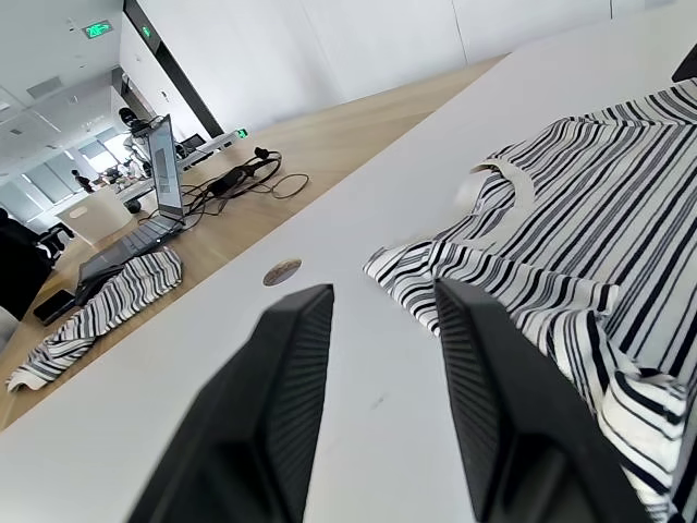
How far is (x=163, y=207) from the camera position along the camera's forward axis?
0.86 m

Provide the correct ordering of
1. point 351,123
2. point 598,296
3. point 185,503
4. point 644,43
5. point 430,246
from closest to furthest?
1. point 185,503
2. point 598,296
3. point 430,246
4. point 644,43
5. point 351,123

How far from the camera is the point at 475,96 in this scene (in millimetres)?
566

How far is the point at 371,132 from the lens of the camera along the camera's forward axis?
0.72m

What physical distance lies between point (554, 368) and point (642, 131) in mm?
367

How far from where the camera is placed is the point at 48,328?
618 millimetres

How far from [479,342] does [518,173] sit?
32.4 cm

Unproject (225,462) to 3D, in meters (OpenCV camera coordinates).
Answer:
(-0.021, 0.029, 0.052)

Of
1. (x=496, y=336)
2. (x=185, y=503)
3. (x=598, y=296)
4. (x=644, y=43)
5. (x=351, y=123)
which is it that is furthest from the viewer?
(x=351, y=123)

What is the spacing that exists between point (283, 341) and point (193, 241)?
673mm

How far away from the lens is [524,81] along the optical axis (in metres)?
0.53

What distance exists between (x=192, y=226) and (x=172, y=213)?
0.420 ft

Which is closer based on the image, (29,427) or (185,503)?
(185,503)

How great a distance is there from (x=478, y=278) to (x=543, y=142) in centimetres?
21.7

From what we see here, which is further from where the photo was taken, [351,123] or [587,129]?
[351,123]

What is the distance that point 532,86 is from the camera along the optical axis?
503mm

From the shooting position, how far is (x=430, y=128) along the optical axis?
1.810ft

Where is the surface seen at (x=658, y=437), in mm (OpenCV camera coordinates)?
(102, 54, 112)

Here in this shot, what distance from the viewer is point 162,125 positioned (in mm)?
789

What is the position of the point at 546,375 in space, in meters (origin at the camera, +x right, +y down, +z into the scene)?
(0.034, 0.018, 0.060)

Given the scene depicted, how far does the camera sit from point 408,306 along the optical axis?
25.2 centimetres

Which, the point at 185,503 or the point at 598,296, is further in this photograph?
the point at 598,296

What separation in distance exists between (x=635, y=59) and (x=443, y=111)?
26.4cm
